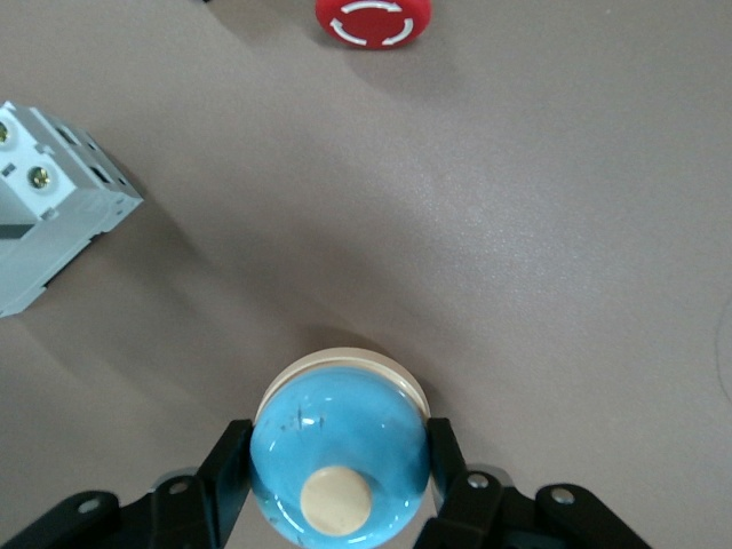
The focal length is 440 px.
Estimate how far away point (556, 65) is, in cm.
16.4
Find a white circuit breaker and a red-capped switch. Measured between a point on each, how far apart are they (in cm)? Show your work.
White circuit breaker: pixel (64, 195), depth ≈ 13.5 cm
Red-capped switch: pixel (364, 23), depth ≈ 14.8 cm
Difference in the image plane ≈ 11.0 cm
Depth difference = 14.8 - 13.5 = 1.3 cm
Distance = √(difference in the image plane² + depth difference²) = √(11.0² + 1.3²) = 11.1 cm
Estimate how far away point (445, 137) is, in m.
0.169
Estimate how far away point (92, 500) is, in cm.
10.4
